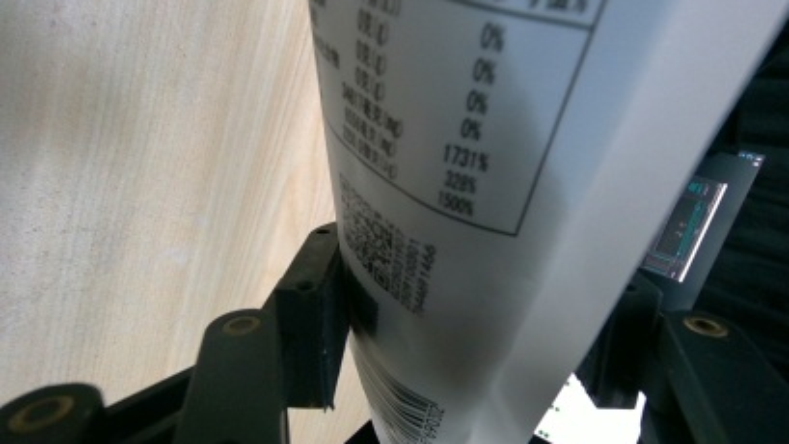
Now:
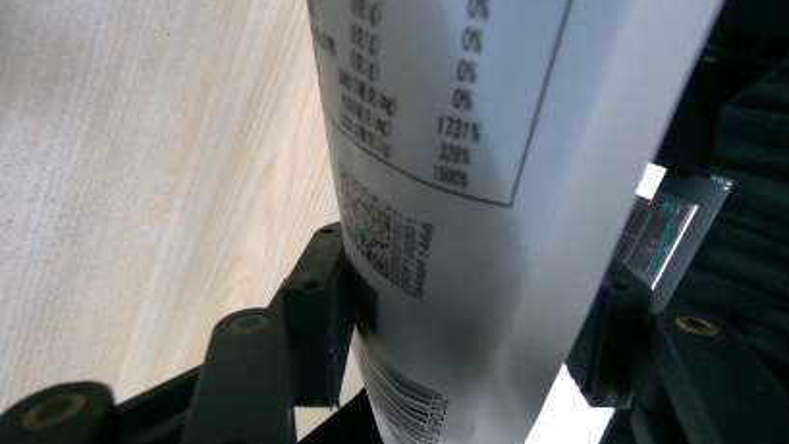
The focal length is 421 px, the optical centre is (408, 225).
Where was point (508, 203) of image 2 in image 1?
moved
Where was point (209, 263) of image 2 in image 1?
[238, 280]
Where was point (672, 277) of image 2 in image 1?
[704, 259]
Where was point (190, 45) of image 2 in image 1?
[205, 64]
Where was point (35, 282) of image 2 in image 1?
[74, 311]
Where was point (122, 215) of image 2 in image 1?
[151, 238]
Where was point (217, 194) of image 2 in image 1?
[241, 210]
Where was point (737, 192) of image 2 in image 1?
[769, 167]
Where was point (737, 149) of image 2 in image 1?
[765, 122]
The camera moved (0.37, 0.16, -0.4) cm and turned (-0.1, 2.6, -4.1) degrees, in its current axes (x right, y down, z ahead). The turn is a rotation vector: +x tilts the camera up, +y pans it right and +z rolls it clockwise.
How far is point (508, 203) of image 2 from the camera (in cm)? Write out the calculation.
In image 1: it moved, so can't triangulate
Estimated depth ≈ 5.4 cm
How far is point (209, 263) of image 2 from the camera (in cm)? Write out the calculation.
In image 1: (238, 280)
Lens distortion: small
Corrected for the turn = (238, 280) rotated by (0.1, -2.6, 4.1) degrees = (212, 267)
Parallax in y = 267 - 263 = 4 px, too small to triangulate
Estimated depth ≈ 22.3 cm
